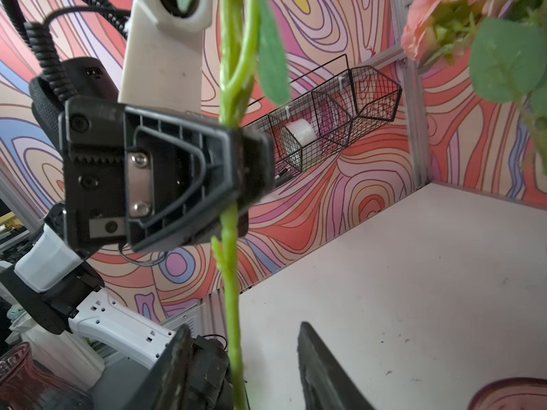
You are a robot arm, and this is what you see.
> Taking pixel (501, 268) as the closer one, how much farther is pixel (480, 114), in m?
0.137
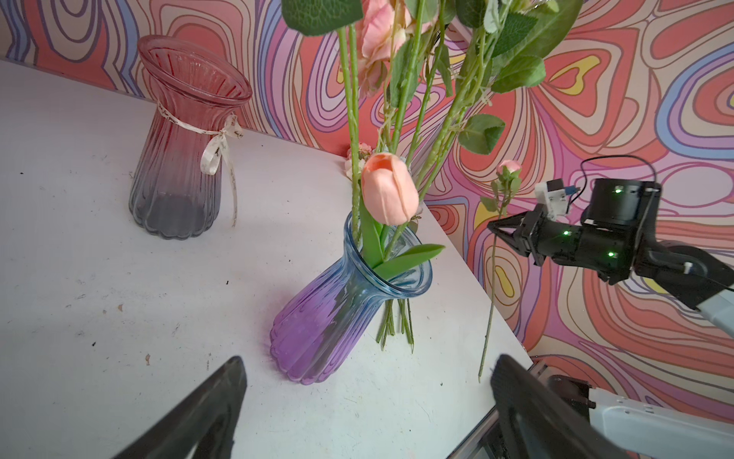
> Taking pixel (246, 232) as the closer one, how much farther is pixel (265, 15), in m?
0.090
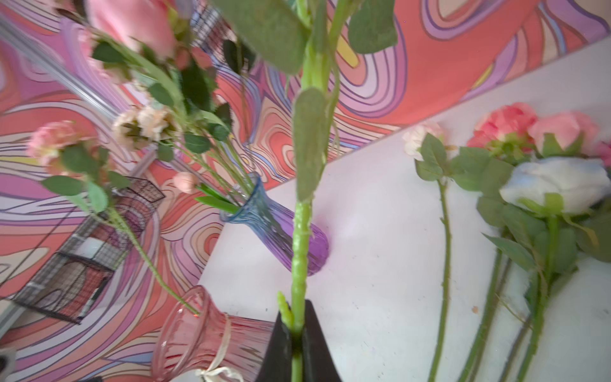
> Taking pixel (201, 63) as the closer one, how much farther is pixel (122, 100), in m?
0.515
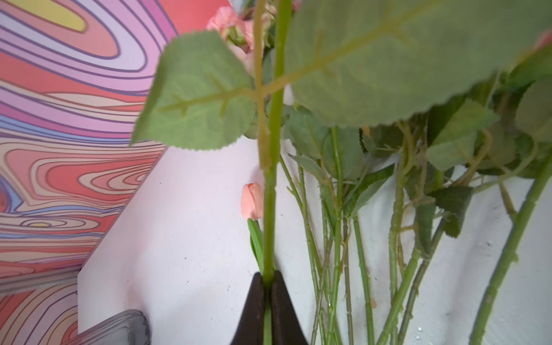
> Taking pixel (435, 329) as the closer one, how much farther is pixel (111, 99), in m?
0.196
